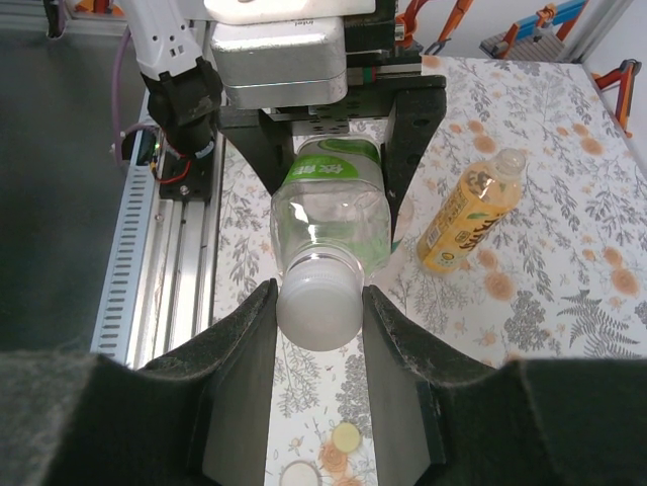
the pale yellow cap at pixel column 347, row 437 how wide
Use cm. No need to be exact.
3 cm
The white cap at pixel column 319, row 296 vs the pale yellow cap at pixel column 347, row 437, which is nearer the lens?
The white cap
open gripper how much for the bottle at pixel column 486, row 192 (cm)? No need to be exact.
6 cm
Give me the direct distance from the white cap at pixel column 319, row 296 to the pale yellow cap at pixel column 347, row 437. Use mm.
353 mm
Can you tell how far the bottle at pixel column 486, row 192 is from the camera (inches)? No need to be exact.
15 in
